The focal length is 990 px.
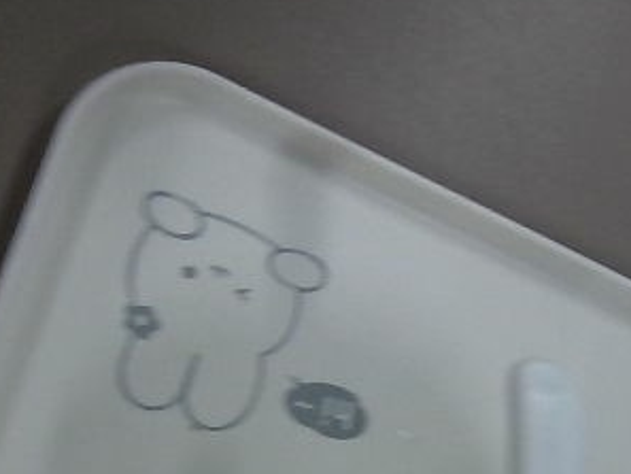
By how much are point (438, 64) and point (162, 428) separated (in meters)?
0.149

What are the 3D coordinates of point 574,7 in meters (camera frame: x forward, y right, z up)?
(0.354, 0.092, 0.081)

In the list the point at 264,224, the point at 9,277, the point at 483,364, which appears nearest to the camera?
the point at 9,277

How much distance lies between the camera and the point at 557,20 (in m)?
0.351

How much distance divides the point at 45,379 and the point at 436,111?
0.151 meters

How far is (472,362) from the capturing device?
0.325m

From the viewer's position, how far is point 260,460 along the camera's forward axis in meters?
0.298

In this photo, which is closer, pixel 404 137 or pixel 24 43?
pixel 24 43

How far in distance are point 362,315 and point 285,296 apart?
1.03 inches

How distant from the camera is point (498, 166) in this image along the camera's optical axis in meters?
0.337

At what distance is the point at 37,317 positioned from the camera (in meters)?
0.280

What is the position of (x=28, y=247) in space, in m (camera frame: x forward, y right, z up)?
(0.278, -0.080, -0.003)

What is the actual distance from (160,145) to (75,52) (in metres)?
0.036

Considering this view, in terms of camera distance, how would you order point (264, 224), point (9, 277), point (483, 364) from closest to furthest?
1. point (9, 277)
2. point (264, 224)
3. point (483, 364)

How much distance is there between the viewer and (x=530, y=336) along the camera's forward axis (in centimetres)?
33.3

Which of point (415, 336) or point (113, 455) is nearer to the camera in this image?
point (113, 455)

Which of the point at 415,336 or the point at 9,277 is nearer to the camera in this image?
the point at 9,277

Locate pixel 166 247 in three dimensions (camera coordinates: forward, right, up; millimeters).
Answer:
(295, -44, -3)

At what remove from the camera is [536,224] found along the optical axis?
340mm

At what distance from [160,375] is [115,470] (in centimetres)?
3.0

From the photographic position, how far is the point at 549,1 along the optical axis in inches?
13.79

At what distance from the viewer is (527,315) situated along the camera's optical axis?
33.4cm

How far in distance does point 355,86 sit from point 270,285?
7.1cm
